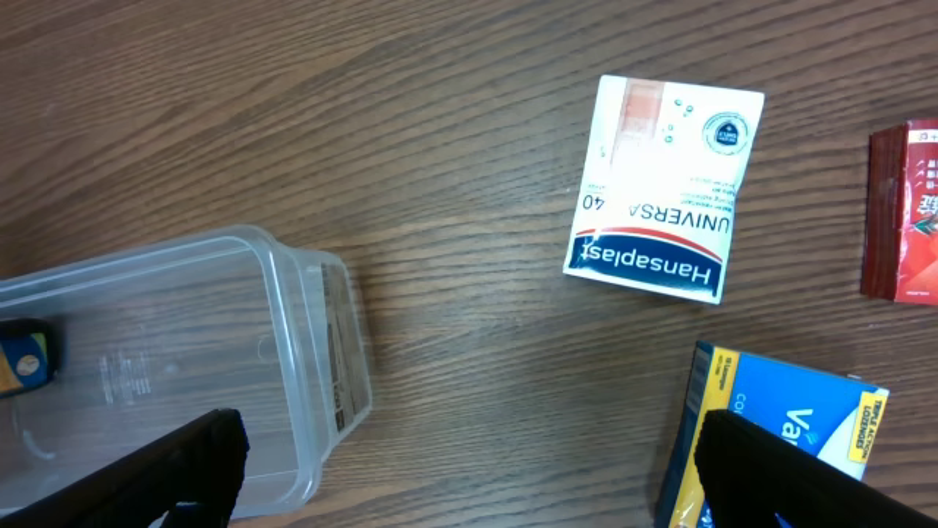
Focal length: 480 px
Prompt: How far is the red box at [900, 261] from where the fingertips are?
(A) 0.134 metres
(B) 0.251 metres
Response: (B) 0.251 metres

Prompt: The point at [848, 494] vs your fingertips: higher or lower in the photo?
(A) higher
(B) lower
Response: (B) lower

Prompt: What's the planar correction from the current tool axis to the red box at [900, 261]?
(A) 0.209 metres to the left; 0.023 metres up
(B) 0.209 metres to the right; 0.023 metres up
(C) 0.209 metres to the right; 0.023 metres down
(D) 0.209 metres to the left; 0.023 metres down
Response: (C) 0.209 metres to the right; 0.023 metres down

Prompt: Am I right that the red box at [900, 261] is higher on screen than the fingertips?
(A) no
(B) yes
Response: (B) yes

